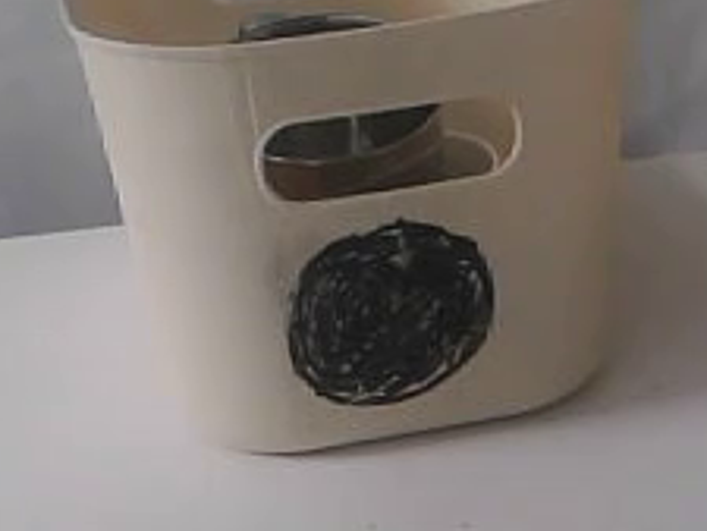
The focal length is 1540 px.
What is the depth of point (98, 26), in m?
0.527
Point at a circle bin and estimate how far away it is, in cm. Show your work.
Position in the image: (359, 312)
Edge pixels: (118, 184), (622, 112)
Size in pixels = sqrt((622 - 118)^2 + (184 - 112)^2) = 509 px
Actual size ≈ 15.8 cm
Distance from the camera = focal length * actual size / size in pixels = 1540 * 15.8 / 509 = 47.8 cm
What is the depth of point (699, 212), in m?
0.671
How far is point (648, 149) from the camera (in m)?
0.788
